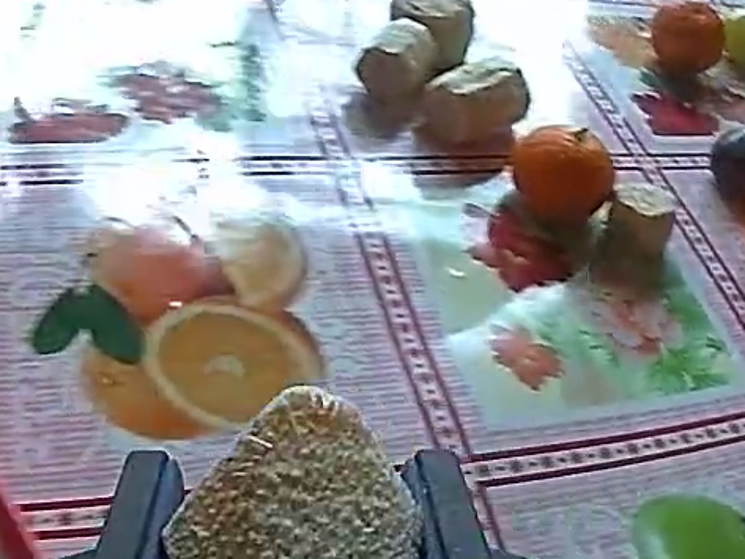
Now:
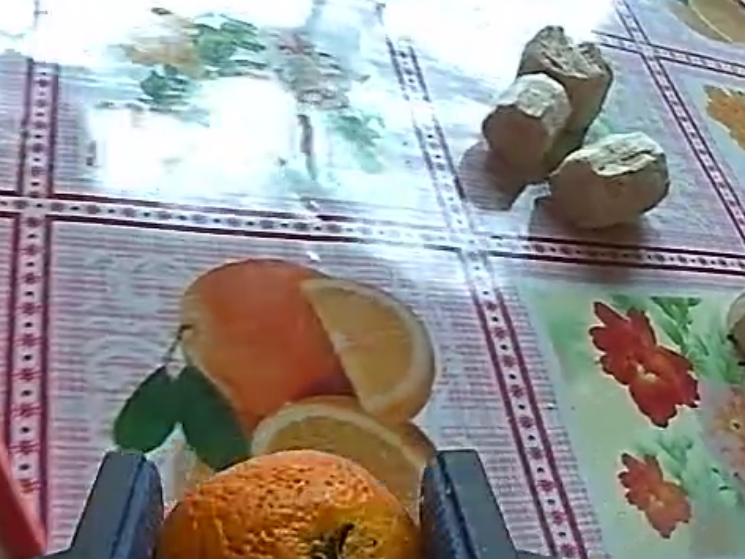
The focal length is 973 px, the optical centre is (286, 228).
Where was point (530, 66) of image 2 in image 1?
[395, 14]
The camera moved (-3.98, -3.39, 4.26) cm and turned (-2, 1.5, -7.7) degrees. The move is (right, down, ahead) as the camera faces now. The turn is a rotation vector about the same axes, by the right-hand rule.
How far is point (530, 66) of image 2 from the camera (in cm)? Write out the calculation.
Same point in image 1: (395, 14)
Lens distortion: too large to triangulate
Estimated depth ~ 32.2 cm
